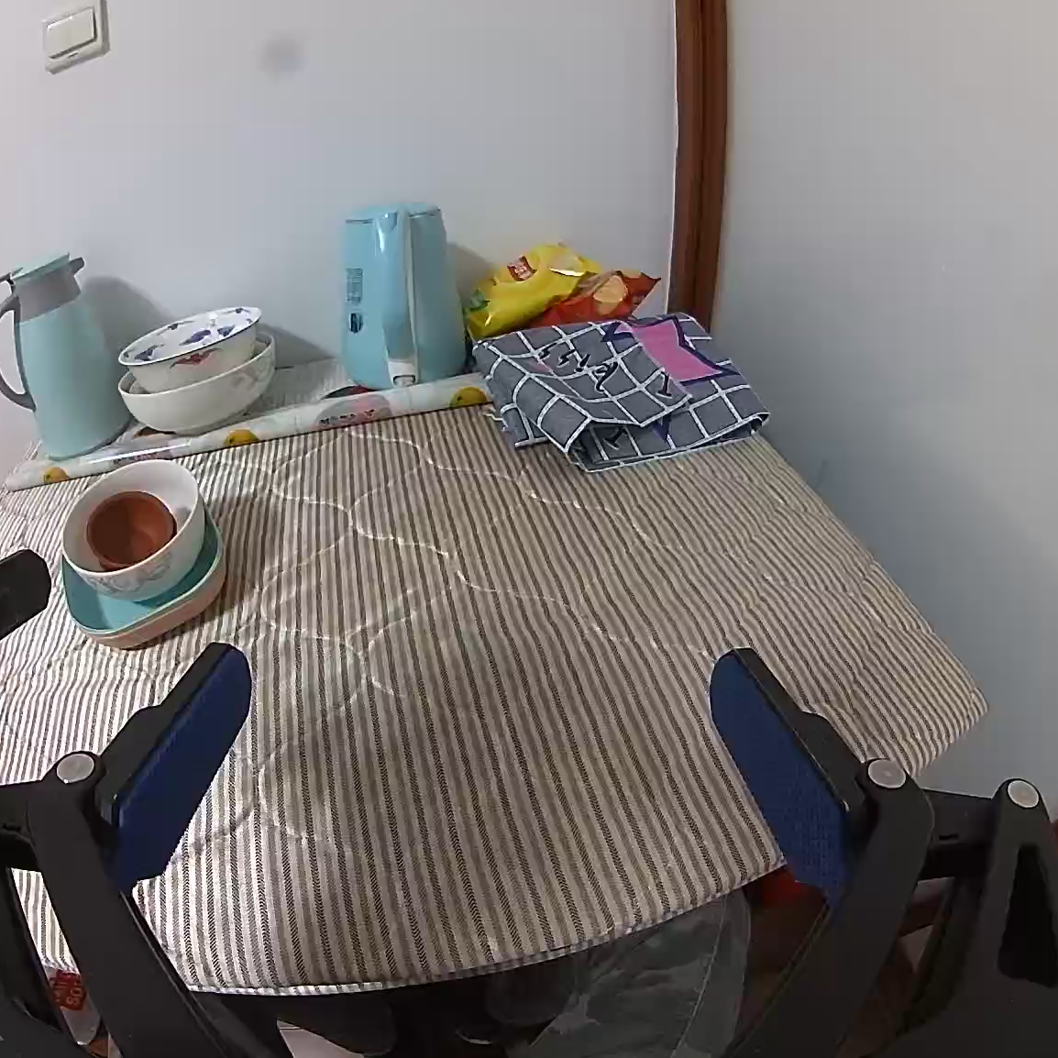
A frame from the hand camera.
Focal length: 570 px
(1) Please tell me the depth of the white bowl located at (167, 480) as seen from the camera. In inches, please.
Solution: ~16.0 inches
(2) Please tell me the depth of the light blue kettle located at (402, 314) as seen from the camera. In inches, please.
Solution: ~20.5 inches
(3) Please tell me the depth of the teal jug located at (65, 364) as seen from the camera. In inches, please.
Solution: ~20.1 inches
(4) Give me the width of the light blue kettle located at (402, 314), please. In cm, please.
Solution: ~12.0 centimeters
